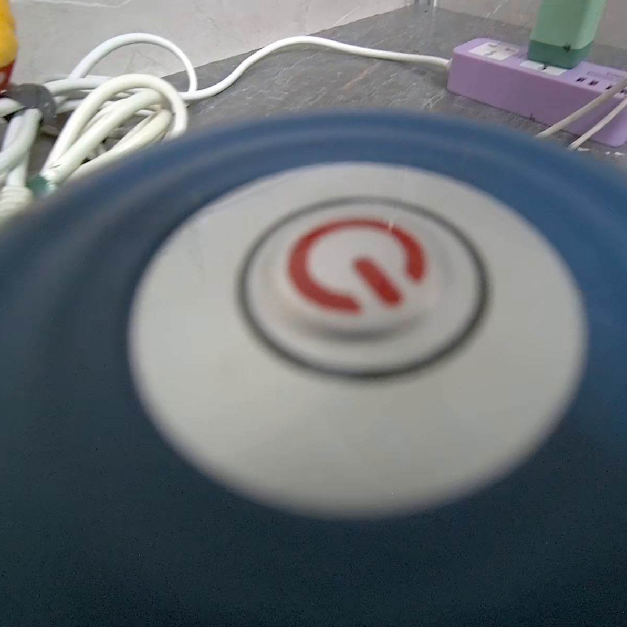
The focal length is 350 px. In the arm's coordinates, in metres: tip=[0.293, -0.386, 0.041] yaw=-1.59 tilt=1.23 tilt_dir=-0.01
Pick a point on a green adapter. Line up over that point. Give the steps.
Green adapter: at (567, 21)
Where the gripper would land: (361, 525)
Offset right in the image ~ 0.157 m
Offset up in the image ~ 0.293 m
Image right, in the arm's axes = (cos(yaw), sin(yaw)) = (cos(-1.59), sin(-1.59)) = (-0.019, -1.000)
Image up, in the arm's axes = (-sin(yaw), cos(yaw)) = (1.000, -0.019)
Move = offset right * image right + offset up * image up = 0.157 * (-0.019, -1.000) + 0.293 * (1.000, -0.019) = (0.290, -0.163) m
New position = tip + move = (0.293, -0.386) + (0.290, -0.163) = (0.583, -0.549) m
Distance to move = sqrt(0.290**2 + (-0.163)**2) = 0.333 m
Lined up before moving (within 0.02 m)? 0.333 >= 0.02, so no
